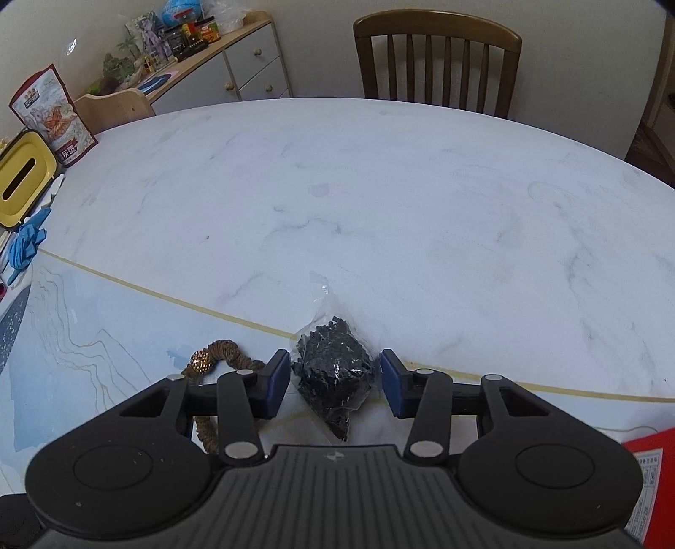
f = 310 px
depth of the point at 521,72
Give it in centimeters.
68.6 centimeters
Find the depth of the cluttered sideboard @ 236,63. Give it in centimeters.
68.1 centimeters
Is the wooden chair @ 438,27 or is the point at 161,133 the farther one from the camera?
The wooden chair @ 438,27
Looking at this photo, what's the depth of the point at 224,517 in centimeters?
3.8 centimeters
Check: the point at 551,142 nearer than 67 centimeters to camera? (yes/no)
Yes
Let me check the distance from the cluttered sideboard @ 236,63 to the point at 551,142. Give it in centimeters.
78.7 centimeters
How much is the distance from the point at 423,414 to the wooden chair @ 438,27 in centimeters?
91.1 centimeters
the depth at the point at 283,336 in centimeters?
20.2 centimeters
